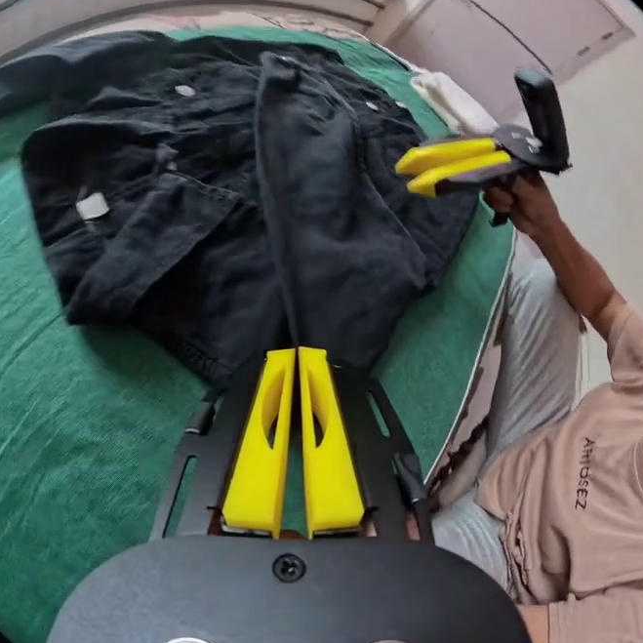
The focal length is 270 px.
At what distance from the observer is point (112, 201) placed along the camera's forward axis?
0.176m

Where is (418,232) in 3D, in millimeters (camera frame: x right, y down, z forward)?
(128, -119, 346)

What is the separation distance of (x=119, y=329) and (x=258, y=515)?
0.562 feet

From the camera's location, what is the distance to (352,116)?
0.337 meters

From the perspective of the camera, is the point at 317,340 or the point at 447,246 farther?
the point at 447,246

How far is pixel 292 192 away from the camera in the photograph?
255 millimetres

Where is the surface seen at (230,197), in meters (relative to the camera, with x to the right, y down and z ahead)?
(-0.076, -0.109, 0.219)

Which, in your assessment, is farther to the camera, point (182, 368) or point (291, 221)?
point (291, 221)

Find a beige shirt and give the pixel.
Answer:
(606, 485)

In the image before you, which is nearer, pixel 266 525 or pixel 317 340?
pixel 266 525

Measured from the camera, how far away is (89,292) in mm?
129

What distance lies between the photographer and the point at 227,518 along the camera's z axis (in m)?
0.054

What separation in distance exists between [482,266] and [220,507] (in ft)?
1.591

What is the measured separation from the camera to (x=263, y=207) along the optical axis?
0.232 meters

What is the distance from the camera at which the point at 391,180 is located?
358 millimetres

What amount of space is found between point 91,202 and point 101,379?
0.145 metres

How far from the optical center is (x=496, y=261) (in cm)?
44.7

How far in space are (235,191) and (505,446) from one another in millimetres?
591
